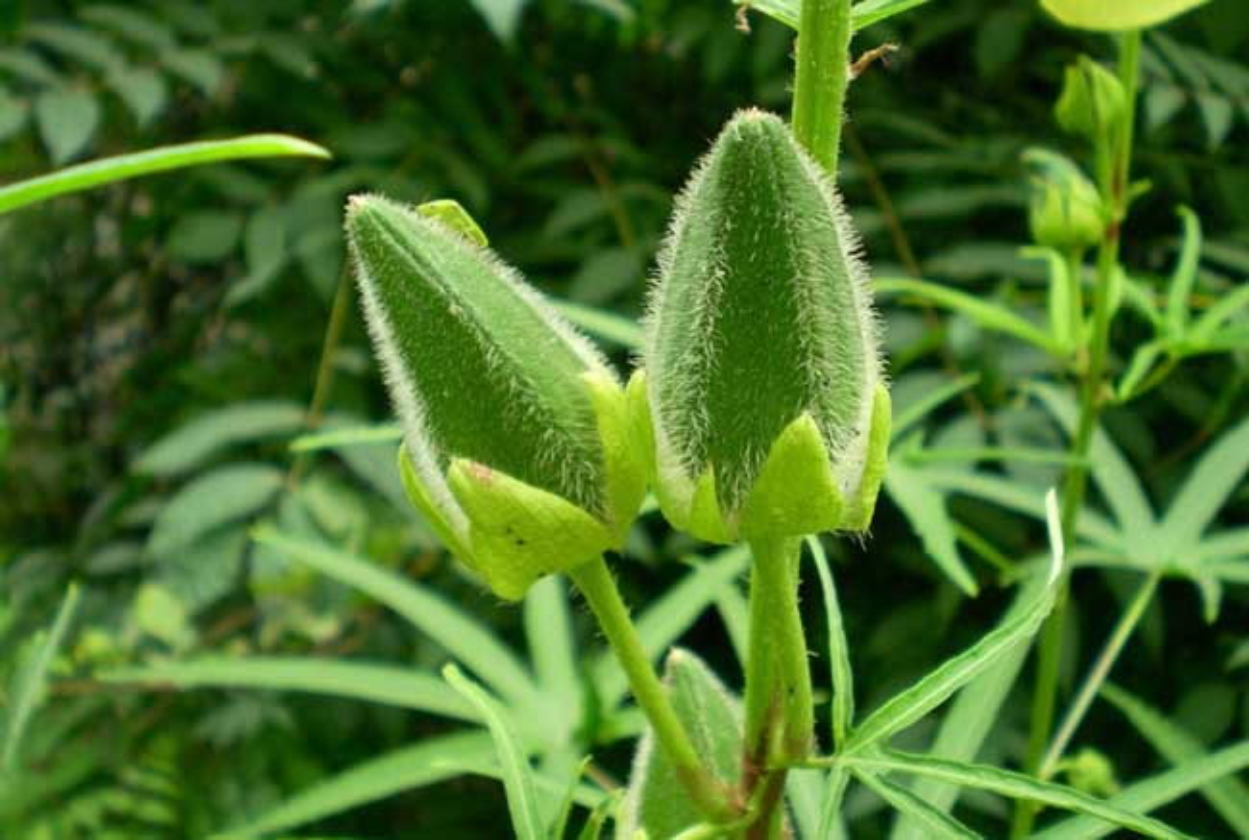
Operator: I need to know which of the fuzzy okra pod at (765, 348) and the broad green leaf at (304, 679) is farther from the camera. Answer in a sentence.
Robot: Of the fuzzy okra pod at (765, 348) and the broad green leaf at (304, 679), the one with the larger depth is the broad green leaf.
Operator: I need to know which of the spot at (170, 535) and the spot at (800, 496) is farther from the camera. Answer in a sentence.
Robot: Of the spot at (170, 535) and the spot at (800, 496), the one with the larger depth is the spot at (170, 535).
Operator: I need to know which of the thick green stem at (652, 691) and the spot at (254, 421) is farther from the camera. Answer in a sentence.
Robot: Of the thick green stem at (652, 691) and the spot at (254, 421), the one with the larger depth is the spot at (254, 421).
Operator: Estimate the distance between the camera and the spot at (679, 481). Report lengths in meters. Answer in a sentence.
Robot: In camera coordinates, the spot at (679, 481) has a depth of 0.261m.
